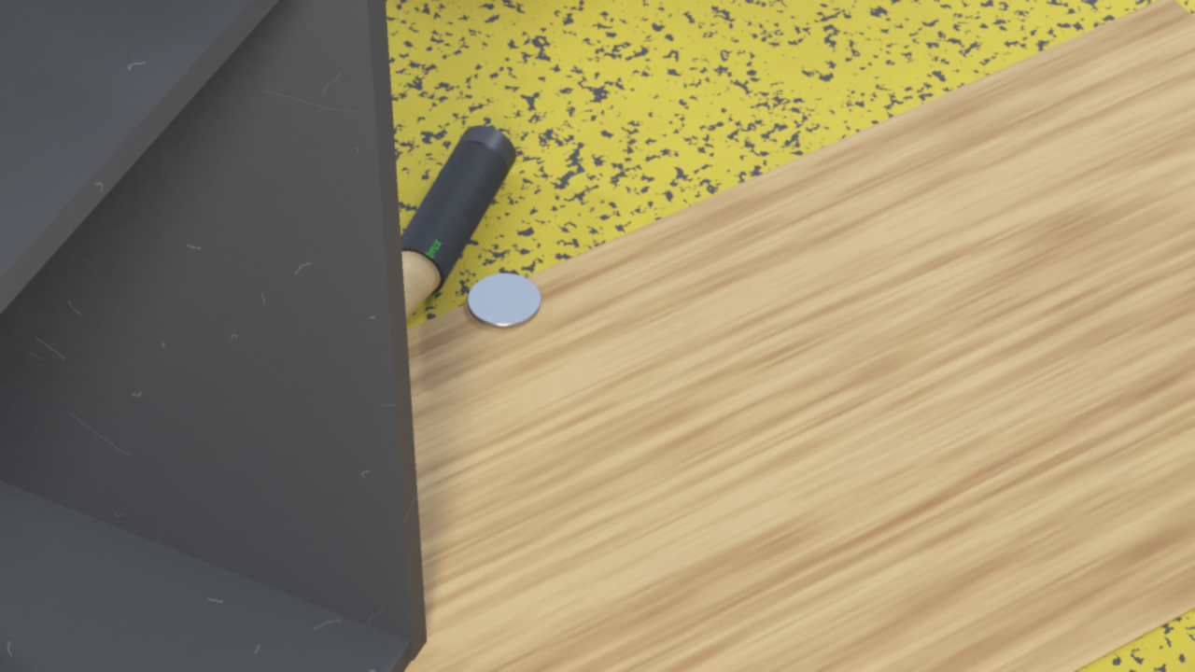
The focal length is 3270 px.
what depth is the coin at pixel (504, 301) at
96.3 cm.
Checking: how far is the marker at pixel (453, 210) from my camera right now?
96.8 cm.
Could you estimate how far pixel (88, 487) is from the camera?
88.7 cm.
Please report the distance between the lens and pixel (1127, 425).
92.9 cm.
